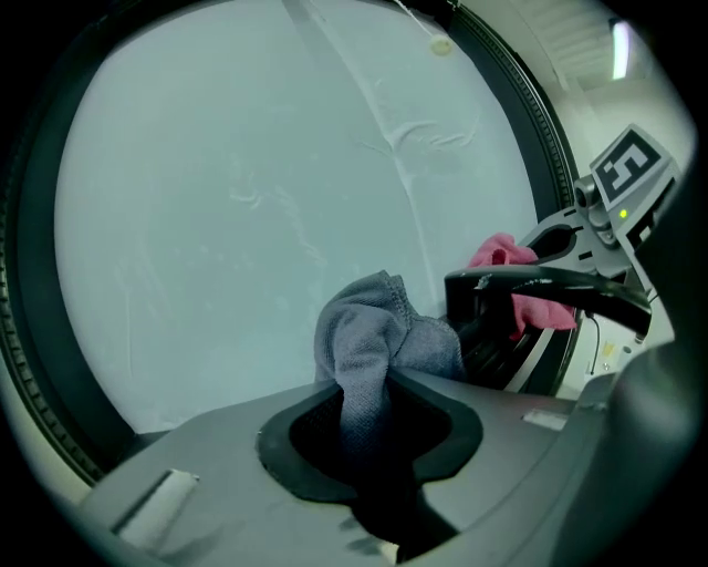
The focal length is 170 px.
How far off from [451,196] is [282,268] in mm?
185

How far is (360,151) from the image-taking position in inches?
4.74

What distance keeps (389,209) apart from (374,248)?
0.037m

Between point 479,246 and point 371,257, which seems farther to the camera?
point 479,246

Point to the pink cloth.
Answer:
[542,311]

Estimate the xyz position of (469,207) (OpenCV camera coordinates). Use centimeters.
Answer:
(13.7, -9.1, 16.7)

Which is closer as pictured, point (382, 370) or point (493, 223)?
point (382, 370)

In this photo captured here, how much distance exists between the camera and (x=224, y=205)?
0.315 feet

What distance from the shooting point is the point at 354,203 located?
4.95 inches

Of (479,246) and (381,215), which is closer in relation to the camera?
(381,215)

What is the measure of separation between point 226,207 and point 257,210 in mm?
24

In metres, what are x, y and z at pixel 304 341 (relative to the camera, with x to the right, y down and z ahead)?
(-0.041, 0.047, 0.128)

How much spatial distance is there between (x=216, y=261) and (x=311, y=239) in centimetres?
7.3

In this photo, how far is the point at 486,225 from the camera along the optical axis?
0.181m

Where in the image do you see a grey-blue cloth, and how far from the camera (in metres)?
(376, 343), 0.099 metres

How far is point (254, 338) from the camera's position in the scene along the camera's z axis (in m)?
0.116

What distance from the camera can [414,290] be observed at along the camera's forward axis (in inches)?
6.08

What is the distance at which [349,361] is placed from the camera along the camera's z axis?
0.094m

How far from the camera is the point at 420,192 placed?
0.143 m
